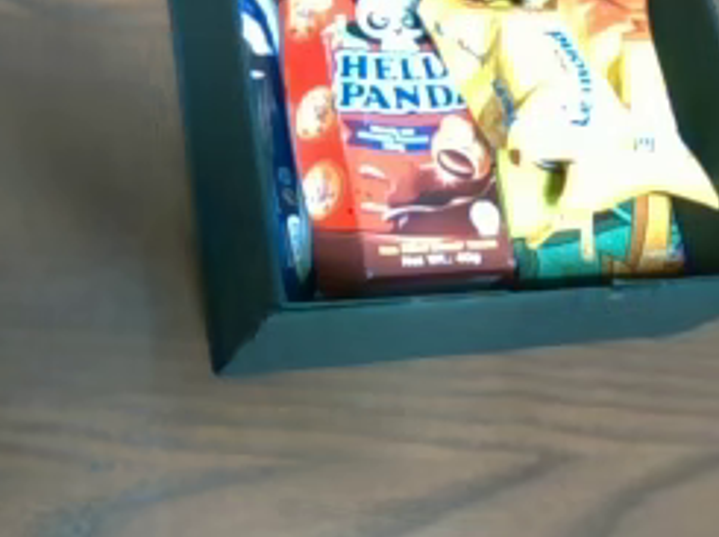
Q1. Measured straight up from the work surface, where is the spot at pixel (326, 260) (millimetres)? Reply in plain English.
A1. Its height is 36 millimetres.

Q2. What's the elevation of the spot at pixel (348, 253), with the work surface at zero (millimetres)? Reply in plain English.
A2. It's 42 millimetres up.

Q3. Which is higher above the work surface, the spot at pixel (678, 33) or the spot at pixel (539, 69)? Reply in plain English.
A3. The spot at pixel (539, 69) is higher.

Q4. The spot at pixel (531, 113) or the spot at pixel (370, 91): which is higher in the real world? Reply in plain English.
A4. The spot at pixel (531, 113) is higher.

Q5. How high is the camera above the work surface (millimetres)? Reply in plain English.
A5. It's 339 millimetres up.

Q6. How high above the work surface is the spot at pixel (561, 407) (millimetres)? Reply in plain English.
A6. Its height is 0 millimetres.

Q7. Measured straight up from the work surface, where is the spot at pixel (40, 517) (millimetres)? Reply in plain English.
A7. It's 0 millimetres up.

